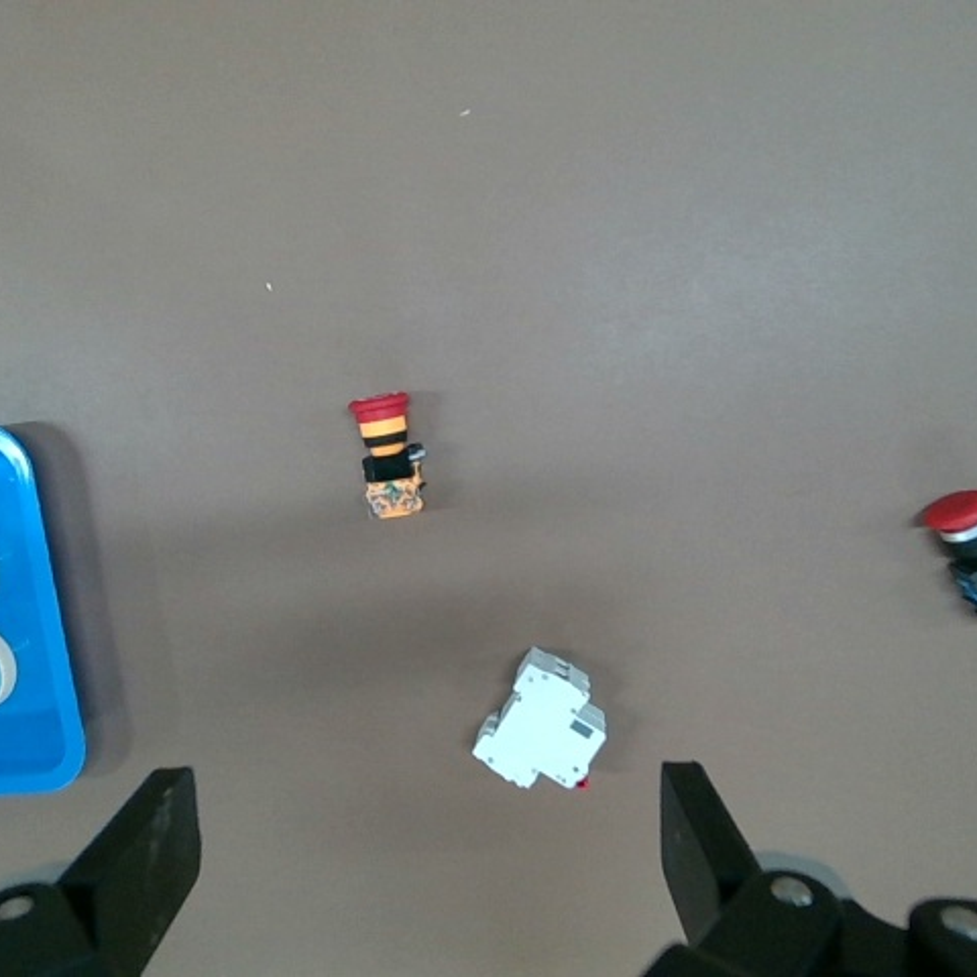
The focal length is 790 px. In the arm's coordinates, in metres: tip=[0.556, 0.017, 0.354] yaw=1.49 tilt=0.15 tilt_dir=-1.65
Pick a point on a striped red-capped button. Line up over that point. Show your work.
Striped red-capped button: at (957, 509)
Spot straight below the gripper: (543, 519)
Offset right in the picture ≈ 0.244 m
Offset up in the picture ≈ 0.010 m
Picture right, in the arm's axes = (cos(yaw), sin(yaw)) = (cos(1.49), sin(1.49)) = (0.081, 0.997)
Picture up, in the arm's axes = (-sin(yaw), cos(yaw)) = (-0.997, 0.081)
Move = offset right × picture right + offset up × picture up = 0.244 × (0.081, 0.997) + 0.010 × (-0.997, 0.081) = (0.010, 0.244) m
Goal = tip + move = (0.556, 0.017) + (0.010, 0.244) = (0.566, 0.261) m
Length of the move = √(0.010² + 0.244²) = 0.244 m
Lined up to begin with (within 0.02 m)? 0.244 ≥ 0.02, so no
